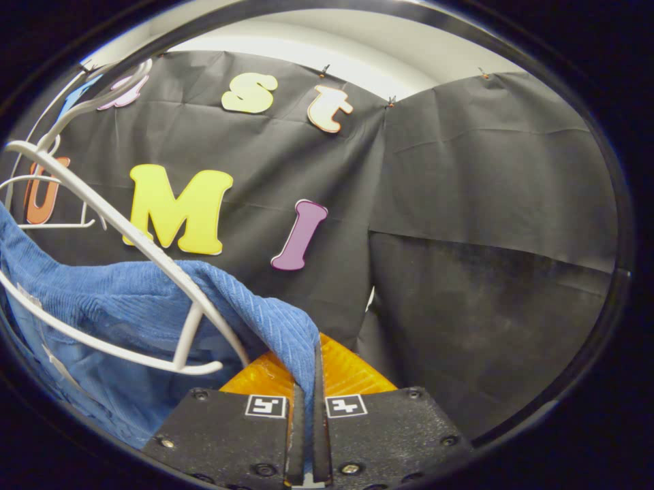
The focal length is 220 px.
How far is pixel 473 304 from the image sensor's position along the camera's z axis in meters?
0.393

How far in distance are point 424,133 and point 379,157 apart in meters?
0.202

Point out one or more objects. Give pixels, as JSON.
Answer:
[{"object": "tilted white hanger", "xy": [149, 247]}]

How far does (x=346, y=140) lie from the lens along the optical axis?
2.305 feet

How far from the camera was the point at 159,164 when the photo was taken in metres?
0.463

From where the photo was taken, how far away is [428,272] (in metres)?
0.515

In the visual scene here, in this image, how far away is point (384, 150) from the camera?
2.423 feet

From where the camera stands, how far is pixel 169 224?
0.506 meters

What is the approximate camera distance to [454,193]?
1.622 ft

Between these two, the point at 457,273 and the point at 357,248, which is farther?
the point at 357,248

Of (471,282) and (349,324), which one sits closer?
(471,282)

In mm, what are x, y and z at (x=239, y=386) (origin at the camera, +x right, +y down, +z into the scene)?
(-34, 65, 69)

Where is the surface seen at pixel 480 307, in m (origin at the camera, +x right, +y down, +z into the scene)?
(0.331, 0.135, 0.376)

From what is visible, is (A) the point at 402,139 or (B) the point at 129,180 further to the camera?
(A) the point at 402,139

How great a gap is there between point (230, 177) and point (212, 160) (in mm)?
83

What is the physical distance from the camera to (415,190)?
60.1cm

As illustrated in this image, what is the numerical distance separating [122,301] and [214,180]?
1.782 feet

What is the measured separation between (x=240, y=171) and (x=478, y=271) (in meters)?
0.657
